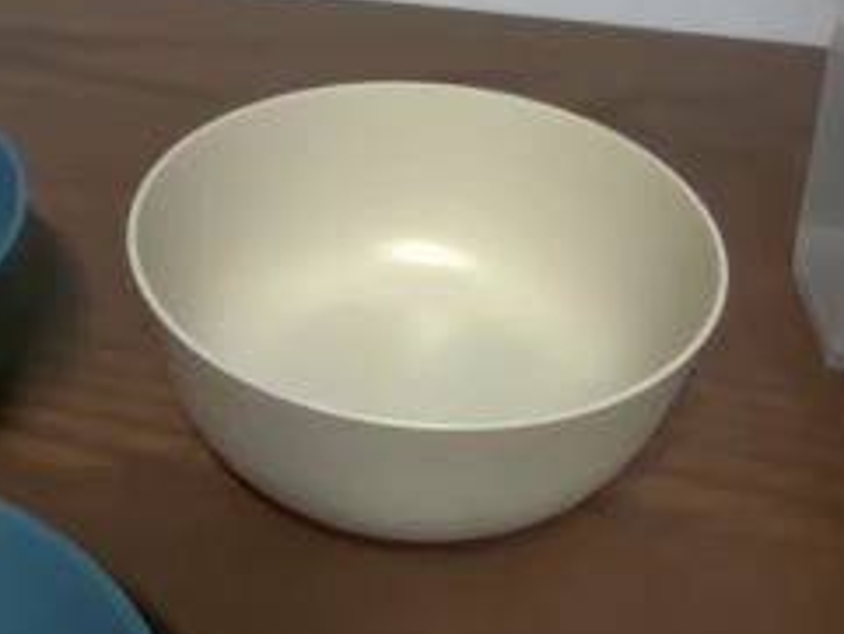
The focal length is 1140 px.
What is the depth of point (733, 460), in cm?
34.5
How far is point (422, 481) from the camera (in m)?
0.268
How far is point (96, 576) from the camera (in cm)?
20.9
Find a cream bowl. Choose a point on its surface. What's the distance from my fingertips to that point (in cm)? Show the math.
Where the fingertips would meet: at (446, 600), depth ~ 9.5 cm
Cream bowl: at (429, 264), depth ~ 40.0 cm
Forward = object depth - fingertip depth = 40.0 - 9.5 = 30.5 cm
Right of the fingertips ~ -0.9 cm
Down from the fingertips ~ -1.1 cm
Straight-line distance = sqrt(forward**2 + right**2 + down**2) = sqrt(30.5**2 + (-0.9)**2 + (-1.1)**2) = 30.5 cm
